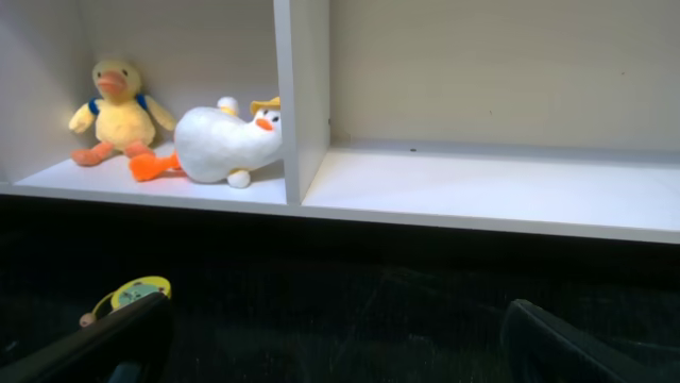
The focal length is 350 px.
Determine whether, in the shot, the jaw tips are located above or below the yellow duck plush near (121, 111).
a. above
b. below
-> b
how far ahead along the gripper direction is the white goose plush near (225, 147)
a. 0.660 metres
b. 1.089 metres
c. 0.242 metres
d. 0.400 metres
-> c
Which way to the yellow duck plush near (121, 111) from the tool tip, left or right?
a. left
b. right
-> a
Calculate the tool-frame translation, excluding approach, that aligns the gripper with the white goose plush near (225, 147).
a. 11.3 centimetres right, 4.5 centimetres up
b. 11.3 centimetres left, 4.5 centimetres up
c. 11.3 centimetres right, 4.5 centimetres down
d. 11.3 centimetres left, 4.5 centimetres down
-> d
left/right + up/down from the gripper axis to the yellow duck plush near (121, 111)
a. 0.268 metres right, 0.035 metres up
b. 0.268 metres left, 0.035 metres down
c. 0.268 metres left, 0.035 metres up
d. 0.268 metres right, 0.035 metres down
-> b
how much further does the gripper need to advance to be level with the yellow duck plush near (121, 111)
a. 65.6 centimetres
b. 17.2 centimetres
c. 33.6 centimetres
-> c
